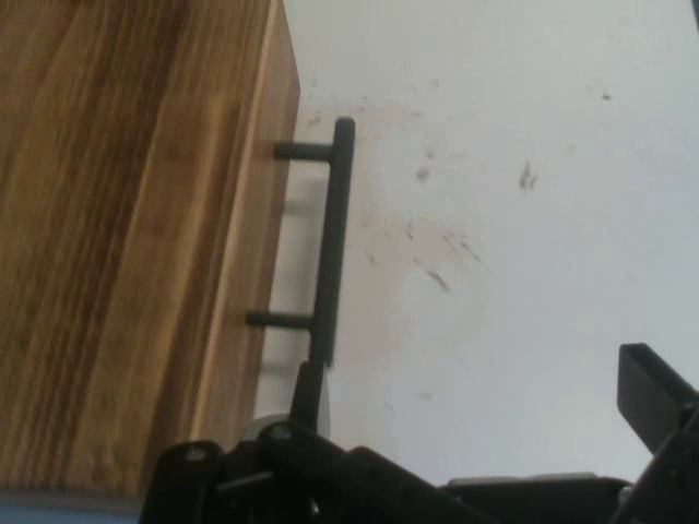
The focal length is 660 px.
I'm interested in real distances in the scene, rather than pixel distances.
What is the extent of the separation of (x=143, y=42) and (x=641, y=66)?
1.310 feet

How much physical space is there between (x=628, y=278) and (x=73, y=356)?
0.366 meters

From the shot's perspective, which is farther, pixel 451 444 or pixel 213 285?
pixel 451 444

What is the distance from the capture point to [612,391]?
1.441 feet

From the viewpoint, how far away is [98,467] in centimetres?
30.1

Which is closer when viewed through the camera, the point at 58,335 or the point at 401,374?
the point at 58,335

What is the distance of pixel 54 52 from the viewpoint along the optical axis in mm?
412

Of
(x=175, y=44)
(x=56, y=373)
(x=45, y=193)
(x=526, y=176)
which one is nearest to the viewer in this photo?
(x=56, y=373)

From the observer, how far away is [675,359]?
0.446m

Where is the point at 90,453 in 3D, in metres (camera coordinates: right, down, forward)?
(-0.118, 0.088, 0.304)

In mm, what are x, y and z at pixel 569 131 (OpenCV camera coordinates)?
(176, -104, 533)

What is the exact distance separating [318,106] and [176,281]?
268mm

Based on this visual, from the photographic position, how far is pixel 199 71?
401 mm

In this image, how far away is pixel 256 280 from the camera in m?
0.426

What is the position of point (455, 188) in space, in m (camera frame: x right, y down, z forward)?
(0.083, -0.057, 0.516)

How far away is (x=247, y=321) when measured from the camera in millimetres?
402

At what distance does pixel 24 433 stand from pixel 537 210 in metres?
0.371

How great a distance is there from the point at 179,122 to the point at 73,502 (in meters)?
0.209

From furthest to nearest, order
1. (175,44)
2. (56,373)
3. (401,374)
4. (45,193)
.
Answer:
(401,374) → (175,44) → (45,193) → (56,373)

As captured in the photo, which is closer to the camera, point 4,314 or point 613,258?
point 4,314

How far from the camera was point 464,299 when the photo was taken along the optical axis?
47.4 centimetres

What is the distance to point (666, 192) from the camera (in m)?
0.504

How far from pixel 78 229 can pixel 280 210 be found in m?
0.175
